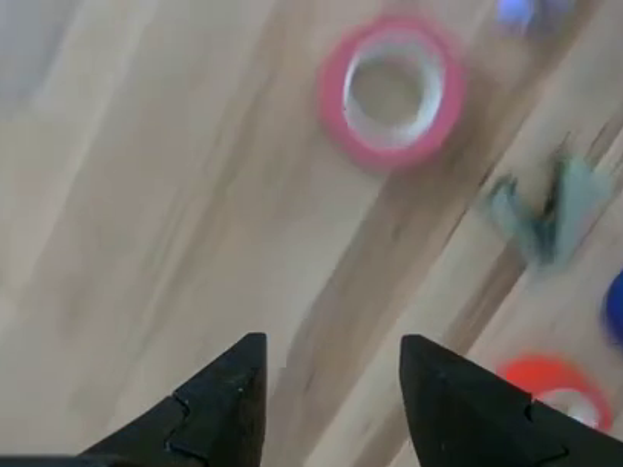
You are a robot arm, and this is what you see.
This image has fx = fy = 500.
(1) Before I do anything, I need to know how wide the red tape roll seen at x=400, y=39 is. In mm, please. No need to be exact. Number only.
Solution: 64
